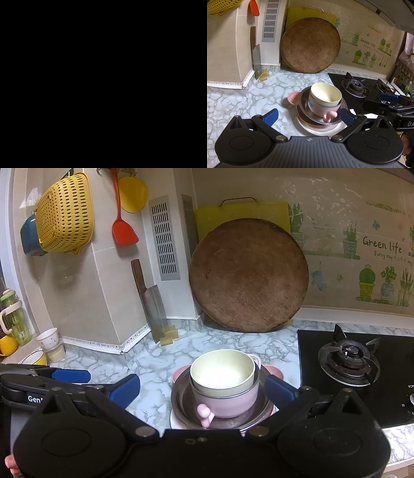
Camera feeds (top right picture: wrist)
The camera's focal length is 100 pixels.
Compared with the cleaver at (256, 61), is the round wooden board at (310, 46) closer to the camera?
No.
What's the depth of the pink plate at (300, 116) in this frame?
31.4 centimetres.
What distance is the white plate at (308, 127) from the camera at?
30.9 centimetres.
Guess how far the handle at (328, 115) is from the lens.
27.7 centimetres.
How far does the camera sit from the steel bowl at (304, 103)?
33.6 centimetres.
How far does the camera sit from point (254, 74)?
49.2 centimetres.
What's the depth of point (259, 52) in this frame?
49.6 centimetres.
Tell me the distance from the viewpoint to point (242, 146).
4.1 centimetres.
